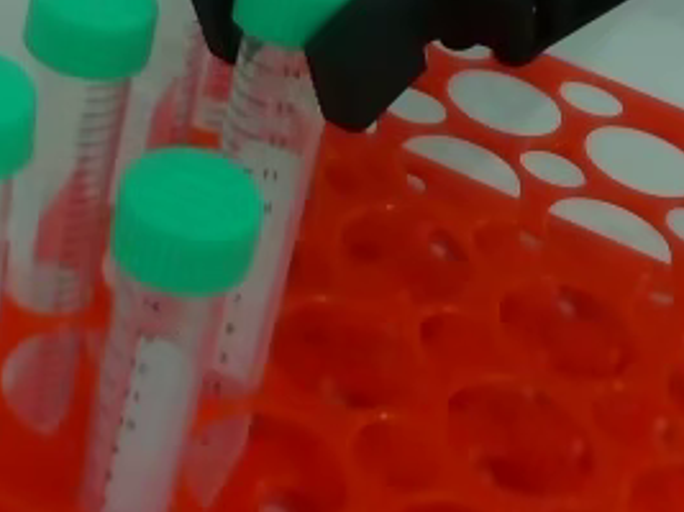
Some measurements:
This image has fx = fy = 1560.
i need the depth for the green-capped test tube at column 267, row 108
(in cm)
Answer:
Roughly 25.7 centimetres from the viewpoint.
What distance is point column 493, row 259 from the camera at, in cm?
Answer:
33.5 centimetres.
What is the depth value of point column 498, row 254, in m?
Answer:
Around 0.337 metres.
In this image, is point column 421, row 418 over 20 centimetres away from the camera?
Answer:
yes
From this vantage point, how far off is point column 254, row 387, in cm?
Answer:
Point column 254, row 387 sits about 27.6 centimetres away.
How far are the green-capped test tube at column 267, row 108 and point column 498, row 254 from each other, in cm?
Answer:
It comes to 9.5 centimetres.
